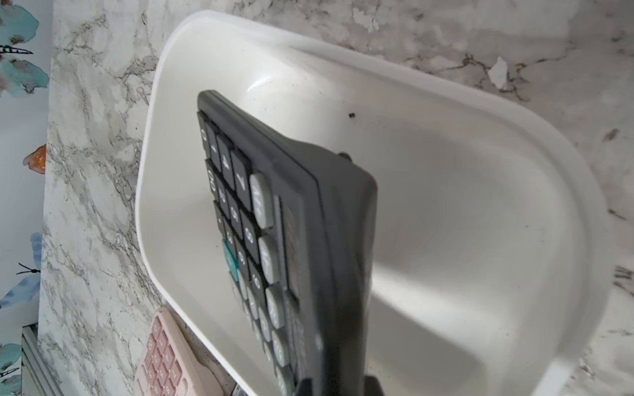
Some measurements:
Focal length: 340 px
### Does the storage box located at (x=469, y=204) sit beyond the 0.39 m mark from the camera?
No.

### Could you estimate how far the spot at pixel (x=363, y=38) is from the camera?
About 0.20 m.

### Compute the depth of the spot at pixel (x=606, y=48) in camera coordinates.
About 0.13 m.

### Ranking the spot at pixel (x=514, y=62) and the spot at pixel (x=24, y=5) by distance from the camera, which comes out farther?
The spot at pixel (x=24, y=5).

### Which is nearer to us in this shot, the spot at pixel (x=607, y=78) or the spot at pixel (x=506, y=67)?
The spot at pixel (x=607, y=78).

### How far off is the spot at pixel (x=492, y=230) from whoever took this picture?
About 0.15 m.

